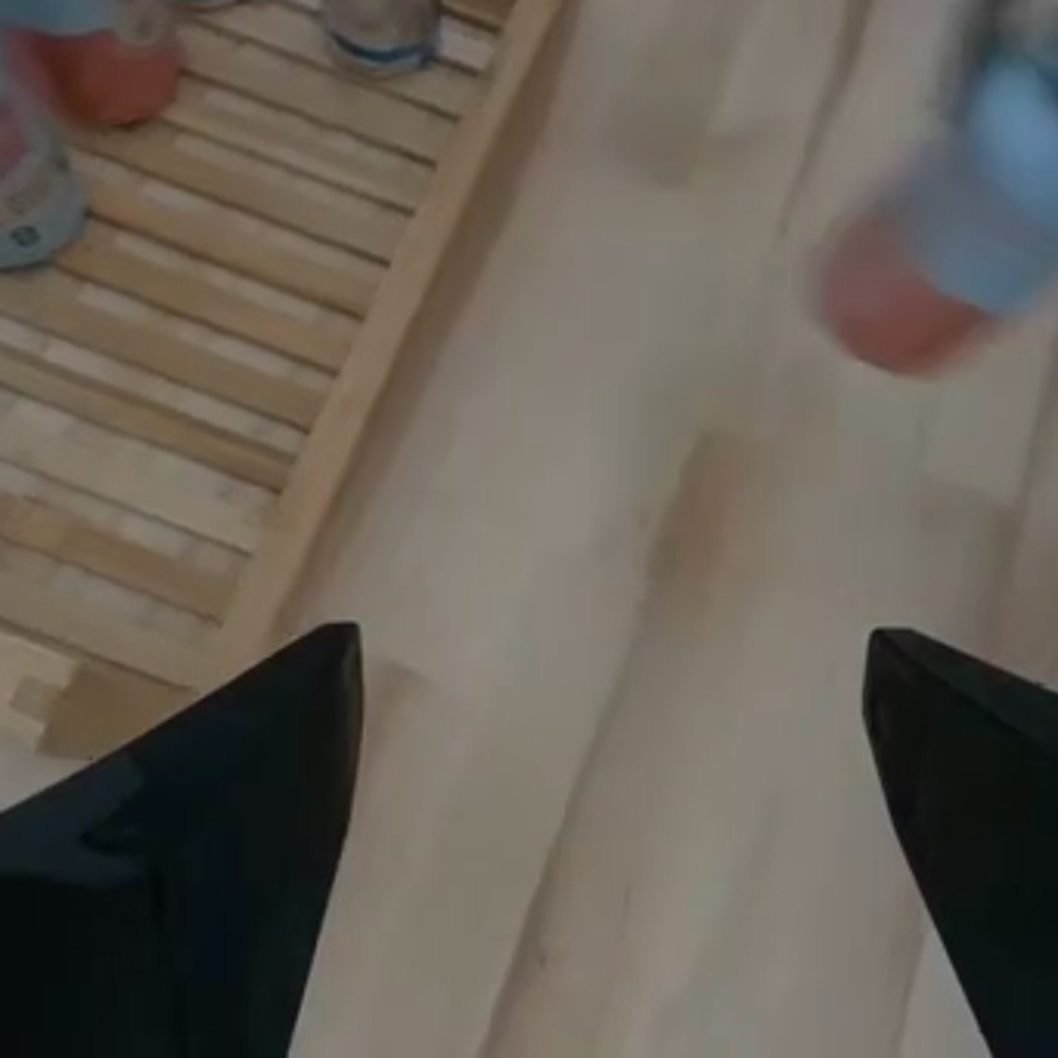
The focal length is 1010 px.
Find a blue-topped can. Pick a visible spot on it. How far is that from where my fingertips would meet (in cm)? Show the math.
Where the fingertips would meet: at (640, 685), depth ≈ 11.0 cm
Blue-topped can: at (398, 32), depth ≈ 42.5 cm
Forward = object depth − fingertip depth = 42.5 − 11.0 = 31.5 cm
Right of the fingertips ≈ -7.3 cm
Down from the fingertips ≈ -22.2 cm
Distance = √(forward² + right² + down²) = √(31.5² + (-7.3)² + (-22.2)²) = 39.2 cm
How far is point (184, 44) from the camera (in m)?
0.437
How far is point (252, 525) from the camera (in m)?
0.379
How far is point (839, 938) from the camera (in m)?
0.362
